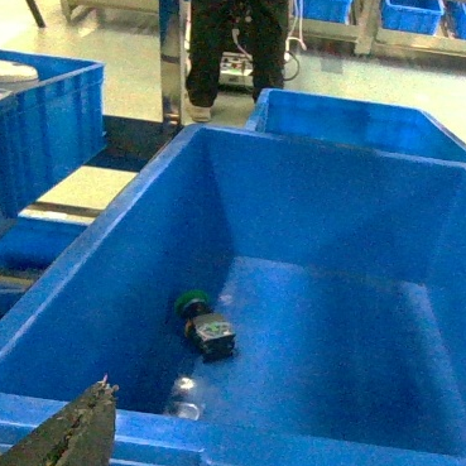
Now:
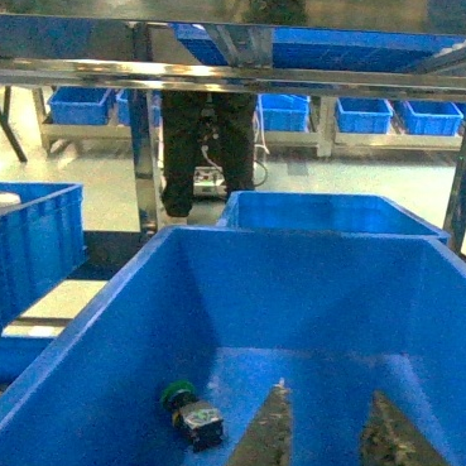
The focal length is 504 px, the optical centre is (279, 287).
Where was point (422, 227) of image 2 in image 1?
[462, 153]
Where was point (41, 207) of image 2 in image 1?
[59, 86]
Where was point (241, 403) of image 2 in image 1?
[254, 317]
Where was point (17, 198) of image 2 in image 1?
[34, 73]
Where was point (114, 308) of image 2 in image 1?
[133, 213]
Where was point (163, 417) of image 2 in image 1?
[176, 325]
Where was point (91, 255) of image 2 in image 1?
[110, 142]
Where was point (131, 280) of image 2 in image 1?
[153, 184]
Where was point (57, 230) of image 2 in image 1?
[76, 113]
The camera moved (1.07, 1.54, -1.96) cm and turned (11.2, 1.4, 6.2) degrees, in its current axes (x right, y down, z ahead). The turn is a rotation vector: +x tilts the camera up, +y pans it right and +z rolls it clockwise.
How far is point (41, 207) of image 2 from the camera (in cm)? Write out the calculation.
Match in image 1: (59, 86)
Lens distortion: small
Without the rotation = (59, 86) rotated by (-11.2, -1.4, -6.2) degrees = (41, 215)
Parallax in y = 215 − 207 = 8 px, too small to triangulate
Estimated depth ≈ 85.6 cm
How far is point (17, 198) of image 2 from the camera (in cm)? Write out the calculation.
Match in image 1: (34, 73)
Lens distortion: small
Without the rotation = (34, 73) rotated by (-11.2, -1.4, -6.2) degrees = (17, 206)
Parallax in y = 206 − 198 = 8 px, too small to triangulate
Estimated depth ≈ 99.9 cm
